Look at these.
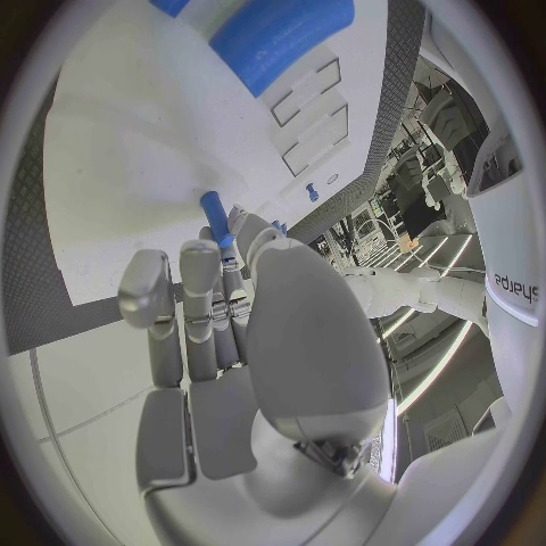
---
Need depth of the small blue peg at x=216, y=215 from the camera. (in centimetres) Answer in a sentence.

In this image, the depth of the small blue peg at x=216, y=215 is roughly 11.6 cm.

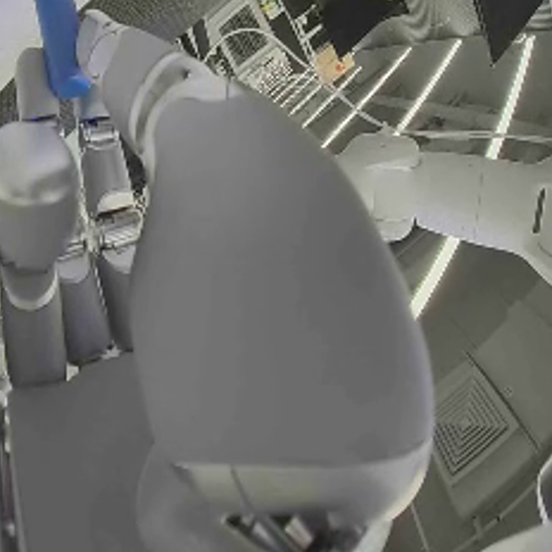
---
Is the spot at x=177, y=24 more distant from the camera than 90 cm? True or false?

false

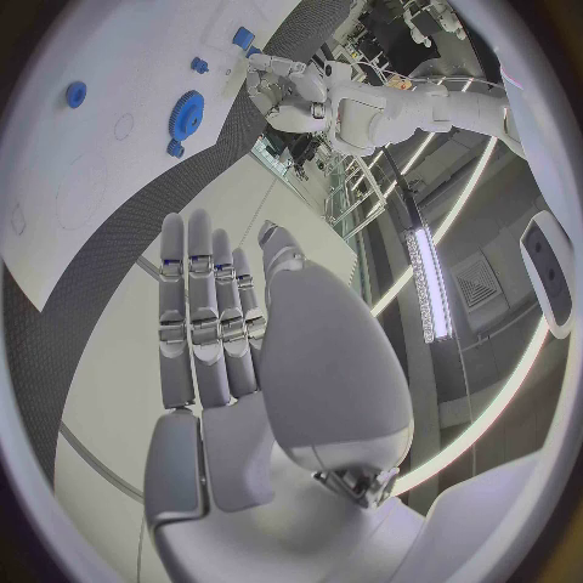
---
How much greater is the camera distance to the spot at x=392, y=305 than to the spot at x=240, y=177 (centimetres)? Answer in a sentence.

Depth-wise, the spot at x=392, y=305 exceeds the spot at x=240, y=177 by 95.3 cm.

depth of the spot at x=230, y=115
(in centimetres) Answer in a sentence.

In this image, the depth of the spot at x=230, y=115 is roughly 26.3 cm.

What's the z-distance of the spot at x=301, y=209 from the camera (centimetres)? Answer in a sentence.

The camera sees the spot at x=301, y=209 at a depth of 106.7 cm.

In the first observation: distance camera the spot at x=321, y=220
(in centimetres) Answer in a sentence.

The distance from the camera to the spot at x=321, y=220 is 44.1 cm.

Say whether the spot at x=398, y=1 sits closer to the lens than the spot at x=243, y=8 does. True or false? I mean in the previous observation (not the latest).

false

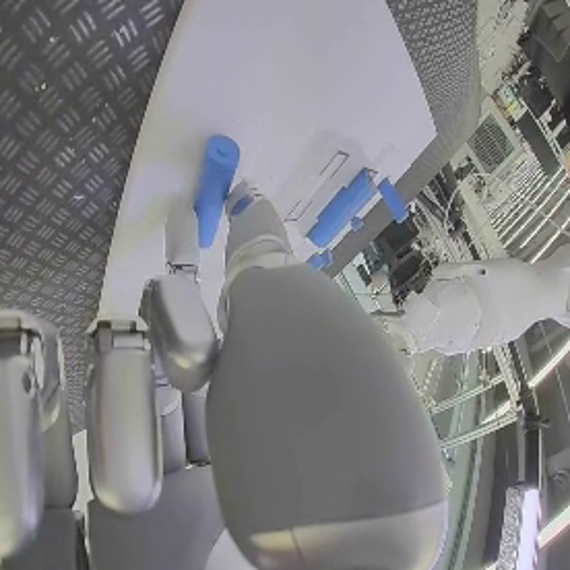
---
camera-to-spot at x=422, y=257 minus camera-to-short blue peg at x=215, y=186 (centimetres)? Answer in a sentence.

Relative to the short blue peg at x=215, y=186, the spot at x=422, y=257 is further back by 153.4 cm.

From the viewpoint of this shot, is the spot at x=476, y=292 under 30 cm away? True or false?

false

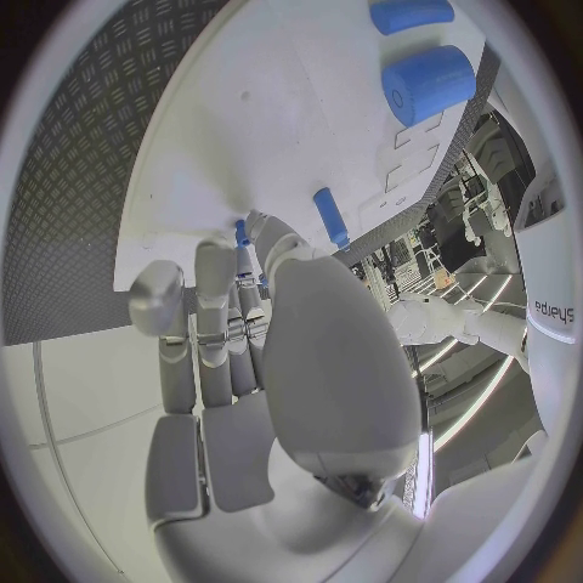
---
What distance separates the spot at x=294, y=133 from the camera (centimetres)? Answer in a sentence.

The spot at x=294, y=133 lies at roughly 8.6 cm from the camera.

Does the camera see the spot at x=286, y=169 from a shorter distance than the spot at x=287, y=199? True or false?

true

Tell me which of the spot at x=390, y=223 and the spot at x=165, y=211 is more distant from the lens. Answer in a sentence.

Ranking the spot at x=390, y=223 and the spot at x=165, y=211 by depth, the farther comes out as the spot at x=390, y=223.

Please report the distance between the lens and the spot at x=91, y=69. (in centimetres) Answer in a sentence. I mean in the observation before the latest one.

Seen from the camera, the spot at x=91, y=69 lies at a depth of 5.7 cm.

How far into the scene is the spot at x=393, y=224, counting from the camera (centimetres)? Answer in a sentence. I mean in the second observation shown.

Looking through the camera, the spot at x=393, y=224 is about 44.5 cm away.

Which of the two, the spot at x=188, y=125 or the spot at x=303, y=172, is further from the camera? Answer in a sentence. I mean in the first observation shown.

Between the spot at x=303, y=172 and the spot at x=188, y=125, the one that lies farther from the camera is the spot at x=303, y=172.

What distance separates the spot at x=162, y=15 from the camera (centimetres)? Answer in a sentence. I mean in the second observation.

The spot at x=162, y=15 lies at roughly 31.0 cm from the camera.

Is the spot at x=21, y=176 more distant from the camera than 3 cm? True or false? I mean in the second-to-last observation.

true

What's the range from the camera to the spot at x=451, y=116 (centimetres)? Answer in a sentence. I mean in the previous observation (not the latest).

The spot at x=451, y=116 has a depth from the camera of 33.5 cm.

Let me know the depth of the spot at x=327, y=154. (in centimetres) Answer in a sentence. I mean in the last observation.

The spot at x=327, y=154 is at a depth of 11.0 cm.

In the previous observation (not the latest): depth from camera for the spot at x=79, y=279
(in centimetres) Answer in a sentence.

The spot at x=79, y=279 lies at roughly 11.6 cm from the camera.

